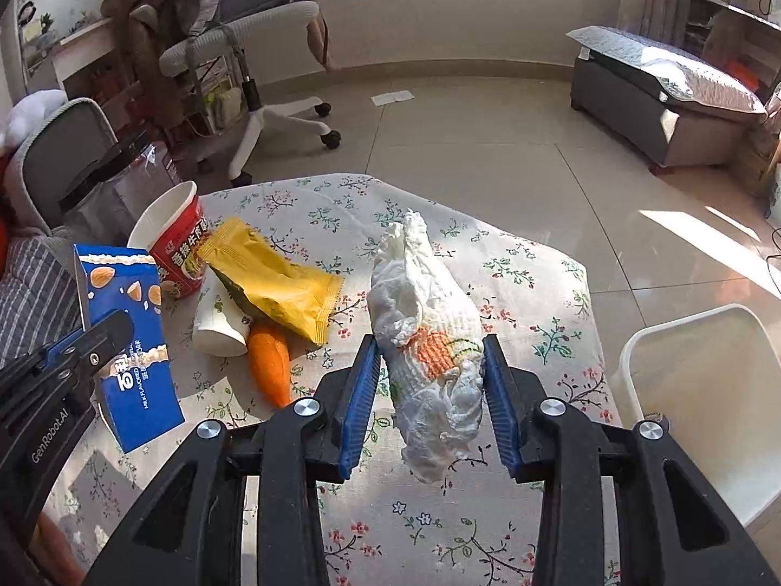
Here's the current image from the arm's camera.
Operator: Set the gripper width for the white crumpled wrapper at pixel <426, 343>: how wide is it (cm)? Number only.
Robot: 3.4
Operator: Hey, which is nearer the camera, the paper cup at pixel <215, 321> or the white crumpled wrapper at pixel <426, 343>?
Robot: white crumpled wrapper
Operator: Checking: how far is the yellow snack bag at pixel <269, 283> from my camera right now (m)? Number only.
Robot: 0.245
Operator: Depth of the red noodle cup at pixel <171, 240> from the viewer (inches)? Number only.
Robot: 9.9
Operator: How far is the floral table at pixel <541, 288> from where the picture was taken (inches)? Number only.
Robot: 11.1
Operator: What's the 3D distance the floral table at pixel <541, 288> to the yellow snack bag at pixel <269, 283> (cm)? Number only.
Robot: 22.8
